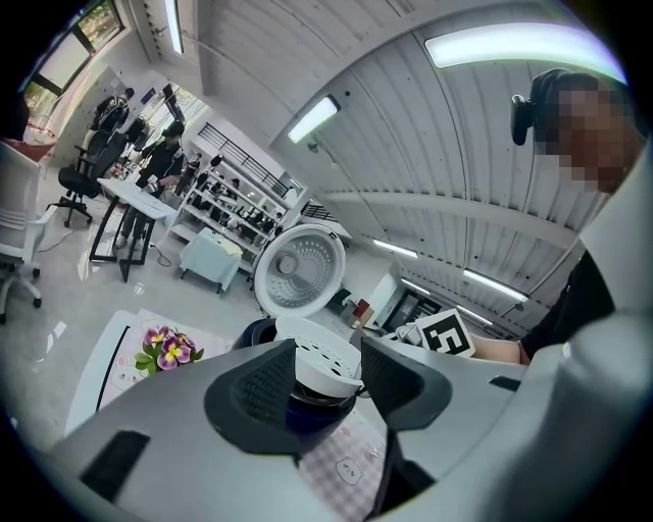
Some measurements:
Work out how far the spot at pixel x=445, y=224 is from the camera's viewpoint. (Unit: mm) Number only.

2142

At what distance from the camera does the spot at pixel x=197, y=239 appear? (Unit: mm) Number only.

1544

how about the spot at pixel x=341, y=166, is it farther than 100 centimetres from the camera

Yes

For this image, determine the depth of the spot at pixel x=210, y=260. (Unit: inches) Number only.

67.1

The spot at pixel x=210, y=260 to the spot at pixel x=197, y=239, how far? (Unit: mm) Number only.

316

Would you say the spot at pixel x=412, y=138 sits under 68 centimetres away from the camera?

No

